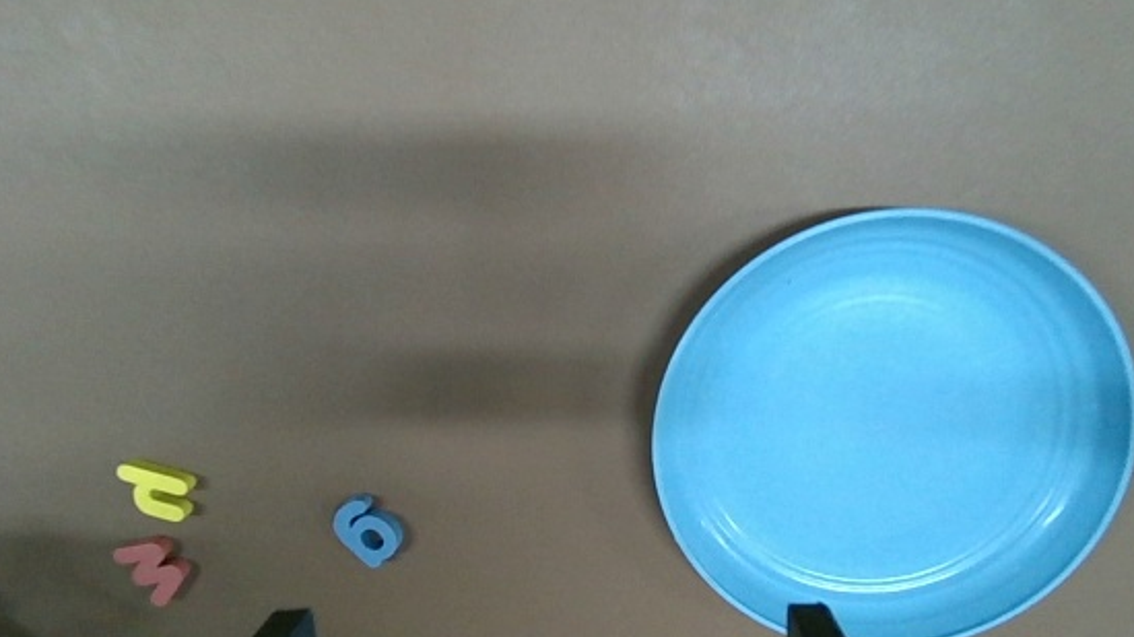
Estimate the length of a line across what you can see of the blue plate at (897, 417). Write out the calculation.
Real size ≈ 19.6 cm
Edge pixels: (666, 372), (1128, 482)
Size in the image = √((1128 - 666)² + (482 - 372)²) = 475 px
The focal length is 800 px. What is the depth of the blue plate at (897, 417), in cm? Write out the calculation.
Depth = focal length · real size / size in the image = 800 · 19.6 / 475 = 33.0 cm
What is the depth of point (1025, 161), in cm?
32.0
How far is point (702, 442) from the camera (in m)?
0.349
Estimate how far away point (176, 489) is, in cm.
37.1
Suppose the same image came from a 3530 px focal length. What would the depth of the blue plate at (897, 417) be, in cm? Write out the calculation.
Depth = focal length · real size / size in the image = 3530 · 19.6 / 475 = 145.7 cm
